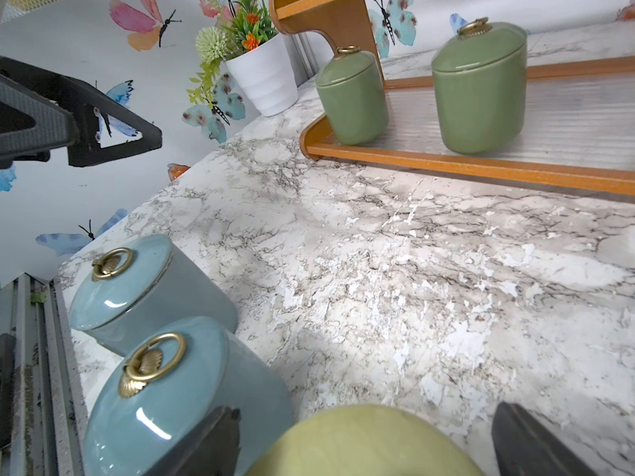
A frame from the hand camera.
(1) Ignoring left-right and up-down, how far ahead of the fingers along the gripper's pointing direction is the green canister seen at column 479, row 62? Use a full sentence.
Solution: The approach depth from the fingertips to the green canister seen at column 479, row 62 is about 19.8 centimetres.
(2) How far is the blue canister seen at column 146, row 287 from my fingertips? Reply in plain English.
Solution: Distance from the fingertips to the blue canister seen at column 146, row 287: 17.8 centimetres.
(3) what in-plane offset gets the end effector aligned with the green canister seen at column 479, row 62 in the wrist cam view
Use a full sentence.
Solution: To line the gripper up with the green canister seen at column 479, row 62, it should move 8.3 centimetres to the right and 10.9 centimetres up.
